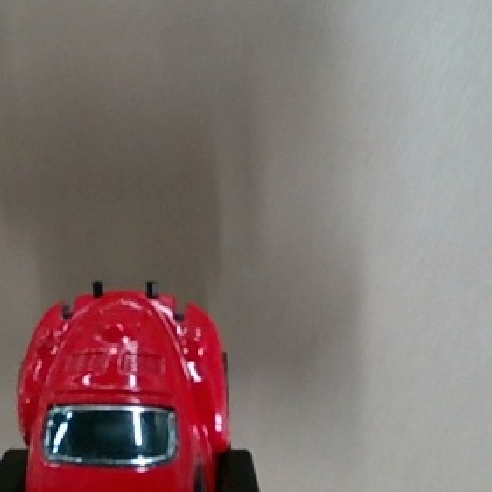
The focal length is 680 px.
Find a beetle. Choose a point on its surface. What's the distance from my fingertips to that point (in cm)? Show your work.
Where the fingertips would meet: at (125, 486), depth ≈ 16.4 cm
Beetle: at (121, 375), depth ≈ 13.0 cm
Forward = object depth − fingertip depth = 13.0 − 16.4 = -3.4 cm
Right of the fingertips ≈ 0.1 cm
Down from the fingertips ≈ -3.4 cm
Total distance = √(forward² + right² + down²) = √((-3.4)² + 0.1² + (-3.4)²) = 4.8 cm
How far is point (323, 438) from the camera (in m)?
0.182
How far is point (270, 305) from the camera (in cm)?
17.3
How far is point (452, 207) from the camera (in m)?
0.158
